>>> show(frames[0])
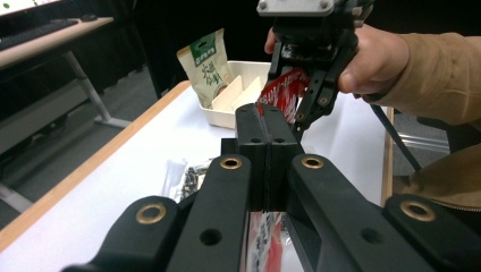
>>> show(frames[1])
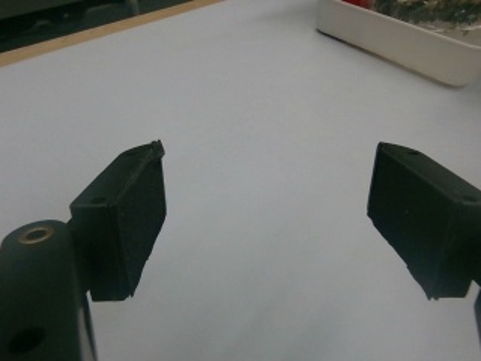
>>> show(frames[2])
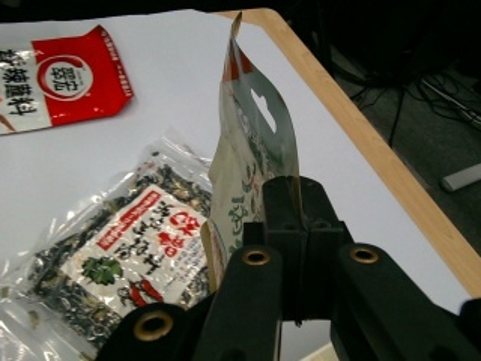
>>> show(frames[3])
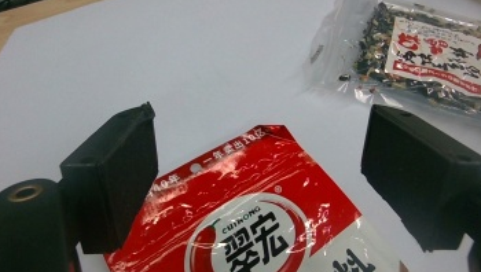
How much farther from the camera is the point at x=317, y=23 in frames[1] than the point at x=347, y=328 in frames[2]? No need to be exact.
37 centimetres
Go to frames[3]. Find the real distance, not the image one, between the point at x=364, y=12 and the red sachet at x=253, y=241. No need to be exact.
approx. 29 centimetres
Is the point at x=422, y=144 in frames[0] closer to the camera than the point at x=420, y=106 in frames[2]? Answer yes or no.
yes
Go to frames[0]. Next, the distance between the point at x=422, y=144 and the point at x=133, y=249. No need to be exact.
approx. 151 centimetres
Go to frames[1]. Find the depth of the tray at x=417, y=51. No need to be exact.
approx. 37 centimetres
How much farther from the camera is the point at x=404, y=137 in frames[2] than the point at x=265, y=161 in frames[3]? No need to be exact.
129 centimetres
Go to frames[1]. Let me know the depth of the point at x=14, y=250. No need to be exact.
approx. 7 centimetres
